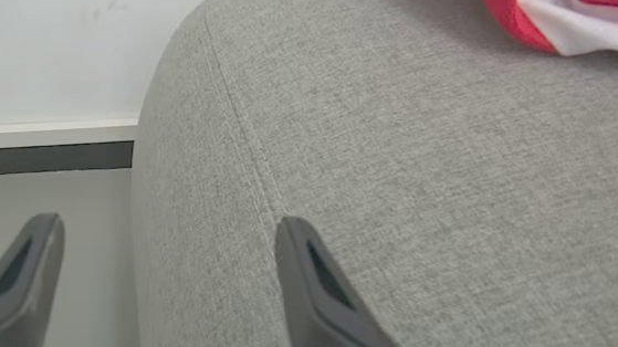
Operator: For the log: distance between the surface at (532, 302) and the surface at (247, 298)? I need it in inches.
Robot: My estimate is 2.9in.
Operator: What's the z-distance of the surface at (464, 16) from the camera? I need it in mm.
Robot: 241mm or so.
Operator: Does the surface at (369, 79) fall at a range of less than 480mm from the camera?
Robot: yes
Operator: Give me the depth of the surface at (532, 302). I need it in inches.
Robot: About 5.4in.
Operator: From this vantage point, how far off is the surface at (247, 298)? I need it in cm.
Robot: It's 16.1cm away.
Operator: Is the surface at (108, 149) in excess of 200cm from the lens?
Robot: no
